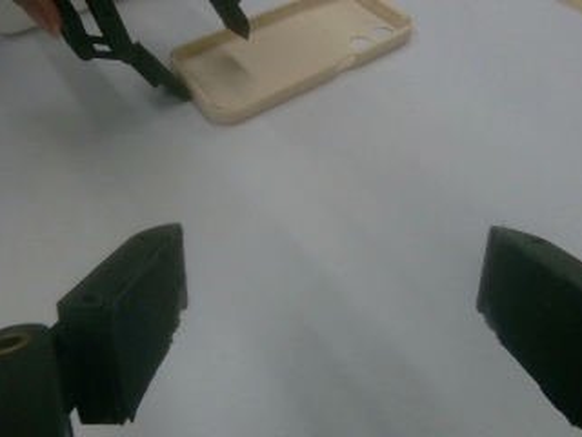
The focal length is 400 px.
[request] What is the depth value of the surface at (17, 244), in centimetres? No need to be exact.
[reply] 20 centimetres
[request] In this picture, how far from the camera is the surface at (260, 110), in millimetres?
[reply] 251 millimetres
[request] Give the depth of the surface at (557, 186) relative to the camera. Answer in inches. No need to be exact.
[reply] 9 inches
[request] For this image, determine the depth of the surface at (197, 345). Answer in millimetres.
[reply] 174 millimetres
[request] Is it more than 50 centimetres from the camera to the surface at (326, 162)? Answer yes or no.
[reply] No
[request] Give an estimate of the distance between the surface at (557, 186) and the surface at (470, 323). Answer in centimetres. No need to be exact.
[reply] 10 centimetres
